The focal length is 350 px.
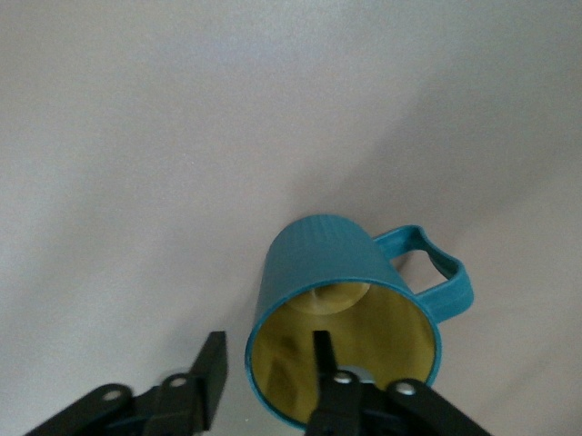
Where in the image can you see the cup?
(327, 272)

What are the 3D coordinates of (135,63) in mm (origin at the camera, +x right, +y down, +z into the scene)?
(-90, -90, 200)

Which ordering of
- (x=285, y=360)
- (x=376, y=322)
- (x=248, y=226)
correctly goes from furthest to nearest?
(x=248, y=226)
(x=376, y=322)
(x=285, y=360)

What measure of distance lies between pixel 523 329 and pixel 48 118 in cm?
34.5

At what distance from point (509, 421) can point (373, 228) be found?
7.92 inches

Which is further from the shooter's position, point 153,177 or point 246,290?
point 246,290

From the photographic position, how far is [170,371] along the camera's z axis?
257 millimetres

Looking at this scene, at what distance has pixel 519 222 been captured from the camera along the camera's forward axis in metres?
0.23

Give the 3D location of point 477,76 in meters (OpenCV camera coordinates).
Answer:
(0.108, -0.084, 0.205)

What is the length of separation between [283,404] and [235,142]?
0.478 feet

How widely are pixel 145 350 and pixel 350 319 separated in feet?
0.49

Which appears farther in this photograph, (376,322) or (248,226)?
(248,226)

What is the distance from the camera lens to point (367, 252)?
168 millimetres

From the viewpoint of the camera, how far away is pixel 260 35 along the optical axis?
0.644 feet

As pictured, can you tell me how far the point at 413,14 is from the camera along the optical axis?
0.19 meters

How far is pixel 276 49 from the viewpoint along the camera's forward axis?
0.652 ft

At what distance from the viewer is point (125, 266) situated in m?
0.23

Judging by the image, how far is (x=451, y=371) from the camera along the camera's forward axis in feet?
0.86
